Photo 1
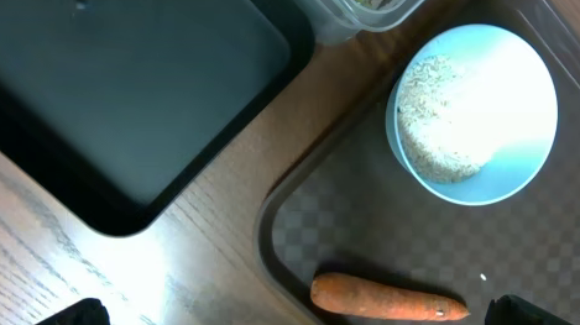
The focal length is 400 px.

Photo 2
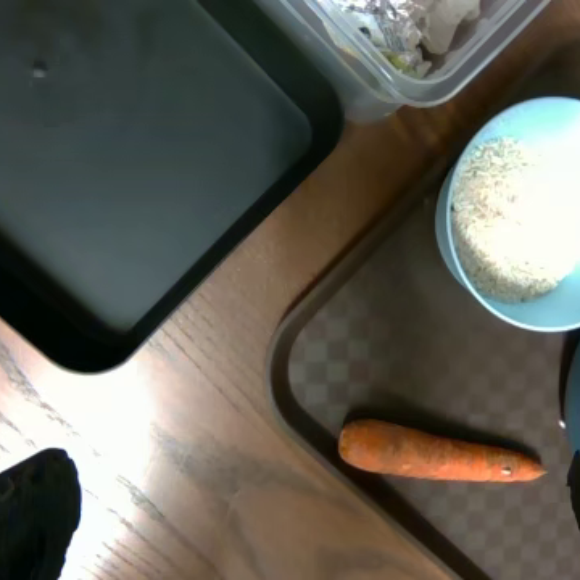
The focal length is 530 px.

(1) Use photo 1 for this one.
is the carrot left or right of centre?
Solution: right
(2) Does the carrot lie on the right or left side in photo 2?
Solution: right
